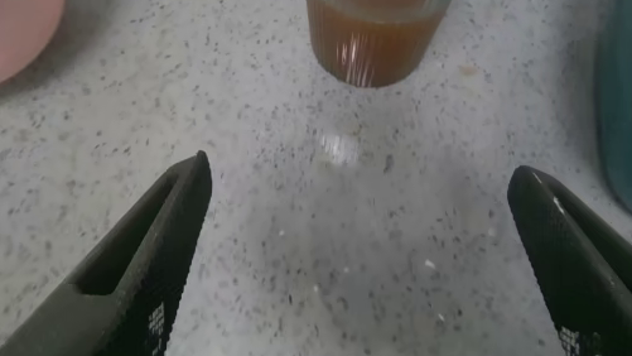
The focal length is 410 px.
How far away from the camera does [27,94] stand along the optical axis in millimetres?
243

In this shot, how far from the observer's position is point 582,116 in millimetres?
241

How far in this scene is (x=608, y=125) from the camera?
0.678ft

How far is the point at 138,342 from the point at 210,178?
56 millimetres

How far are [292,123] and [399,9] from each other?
87mm

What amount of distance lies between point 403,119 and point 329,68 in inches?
2.06

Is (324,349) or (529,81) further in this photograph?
(529,81)

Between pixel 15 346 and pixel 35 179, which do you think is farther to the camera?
pixel 35 179

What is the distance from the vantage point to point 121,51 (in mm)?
255

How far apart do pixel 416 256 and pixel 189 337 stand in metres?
0.12

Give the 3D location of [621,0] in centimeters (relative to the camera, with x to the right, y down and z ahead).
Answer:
(14.5, -8.4, 19.2)

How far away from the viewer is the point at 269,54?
255 millimetres

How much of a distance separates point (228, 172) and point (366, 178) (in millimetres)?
76

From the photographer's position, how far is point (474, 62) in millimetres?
255

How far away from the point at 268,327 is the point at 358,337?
0.147 ft

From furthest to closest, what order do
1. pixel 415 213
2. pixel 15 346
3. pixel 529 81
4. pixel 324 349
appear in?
pixel 529 81 → pixel 415 213 → pixel 324 349 → pixel 15 346

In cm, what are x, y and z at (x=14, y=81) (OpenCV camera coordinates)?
(-17.9, -5.7, 24.7)

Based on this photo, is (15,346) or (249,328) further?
(249,328)

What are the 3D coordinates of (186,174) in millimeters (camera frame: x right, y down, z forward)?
(-34, -1, 108)

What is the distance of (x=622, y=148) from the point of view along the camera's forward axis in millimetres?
190

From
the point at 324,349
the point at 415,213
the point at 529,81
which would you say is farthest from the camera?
the point at 529,81

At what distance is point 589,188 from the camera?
225mm

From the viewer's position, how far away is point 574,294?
8.8 cm
